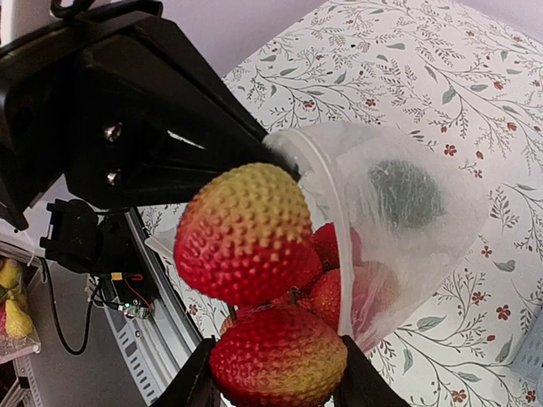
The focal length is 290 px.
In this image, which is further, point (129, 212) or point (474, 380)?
point (129, 212)

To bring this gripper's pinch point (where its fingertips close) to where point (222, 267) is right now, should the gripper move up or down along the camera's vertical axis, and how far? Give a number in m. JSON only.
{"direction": "up", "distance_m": 0.036}

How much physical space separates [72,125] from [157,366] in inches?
14.44

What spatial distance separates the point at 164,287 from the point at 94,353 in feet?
0.64

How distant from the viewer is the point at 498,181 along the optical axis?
0.872 feet

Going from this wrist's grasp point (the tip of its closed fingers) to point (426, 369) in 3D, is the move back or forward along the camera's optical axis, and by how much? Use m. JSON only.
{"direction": "forward", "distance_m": 0.133}

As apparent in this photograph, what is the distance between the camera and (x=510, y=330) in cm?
20.5

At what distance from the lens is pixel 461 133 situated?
30.4cm

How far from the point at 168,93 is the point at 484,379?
0.34m

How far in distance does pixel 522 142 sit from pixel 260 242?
0.39 m

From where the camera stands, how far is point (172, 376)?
315 millimetres

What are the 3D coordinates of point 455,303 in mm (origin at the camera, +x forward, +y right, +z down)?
(242, 185, 103)

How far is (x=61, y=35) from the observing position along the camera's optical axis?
61mm

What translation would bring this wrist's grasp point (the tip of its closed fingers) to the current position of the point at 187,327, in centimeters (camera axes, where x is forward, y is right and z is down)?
(24.4, -11.0, 10.9)

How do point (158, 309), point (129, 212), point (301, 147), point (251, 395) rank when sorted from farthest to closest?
point (129, 212)
point (158, 309)
point (301, 147)
point (251, 395)

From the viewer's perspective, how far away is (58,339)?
1.356ft

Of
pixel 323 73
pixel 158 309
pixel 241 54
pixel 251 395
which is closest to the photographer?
pixel 251 395

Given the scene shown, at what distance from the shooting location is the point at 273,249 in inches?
2.78

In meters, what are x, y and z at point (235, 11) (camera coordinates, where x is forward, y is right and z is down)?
(0.472, -0.072, -0.367)

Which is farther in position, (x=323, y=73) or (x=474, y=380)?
(x=323, y=73)

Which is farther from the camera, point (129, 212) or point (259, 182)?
point (129, 212)

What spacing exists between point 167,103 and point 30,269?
0.71 metres

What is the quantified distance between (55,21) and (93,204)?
7.2 cm

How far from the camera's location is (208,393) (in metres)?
0.07

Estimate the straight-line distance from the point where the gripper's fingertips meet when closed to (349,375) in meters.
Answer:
0.03

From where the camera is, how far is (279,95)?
1.427ft

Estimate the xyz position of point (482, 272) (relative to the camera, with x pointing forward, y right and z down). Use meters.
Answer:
(0.241, 0.219, 0.074)
